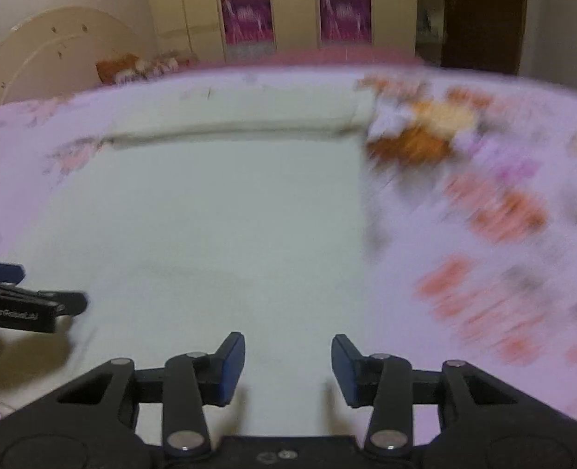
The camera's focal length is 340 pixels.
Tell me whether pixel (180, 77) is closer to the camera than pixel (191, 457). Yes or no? No.
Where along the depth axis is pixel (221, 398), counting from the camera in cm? 9.4 centimetres.
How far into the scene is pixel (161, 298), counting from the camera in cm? 23.2 centimetres.
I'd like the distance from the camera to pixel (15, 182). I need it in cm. 44.2 centimetres.
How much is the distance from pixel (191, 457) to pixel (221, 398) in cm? 4.6 centimetres.
